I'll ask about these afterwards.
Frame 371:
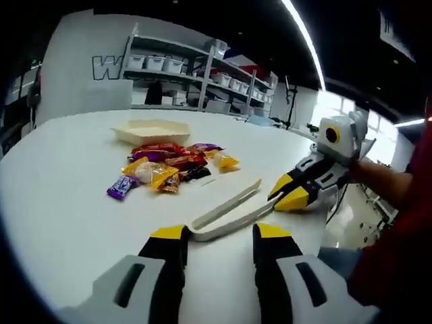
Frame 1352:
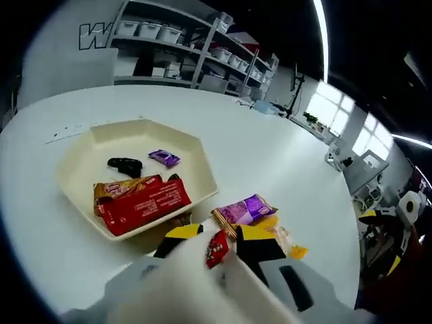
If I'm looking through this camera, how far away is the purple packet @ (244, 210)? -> about 6.1 inches
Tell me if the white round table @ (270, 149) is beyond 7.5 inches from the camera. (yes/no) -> yes
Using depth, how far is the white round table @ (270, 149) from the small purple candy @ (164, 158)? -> about 12.4 inches
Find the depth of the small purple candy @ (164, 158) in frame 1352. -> about 7.4 inches
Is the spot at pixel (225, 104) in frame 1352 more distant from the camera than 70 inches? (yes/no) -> no
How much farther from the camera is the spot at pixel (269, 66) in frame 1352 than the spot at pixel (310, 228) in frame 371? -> 122.8 inches
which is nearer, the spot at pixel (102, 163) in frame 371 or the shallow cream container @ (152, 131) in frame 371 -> the spot at pixel (102, 163) in frame 371
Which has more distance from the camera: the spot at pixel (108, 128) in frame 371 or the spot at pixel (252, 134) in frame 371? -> the spot at pixel (252, 134) in frame 371
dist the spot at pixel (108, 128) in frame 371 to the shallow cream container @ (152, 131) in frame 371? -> about 7.4 inches
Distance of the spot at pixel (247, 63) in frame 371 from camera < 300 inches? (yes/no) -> yes
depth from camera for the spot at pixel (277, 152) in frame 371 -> about 18.1 inches
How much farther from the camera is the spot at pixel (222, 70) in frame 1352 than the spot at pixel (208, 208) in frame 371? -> 110.5 inches
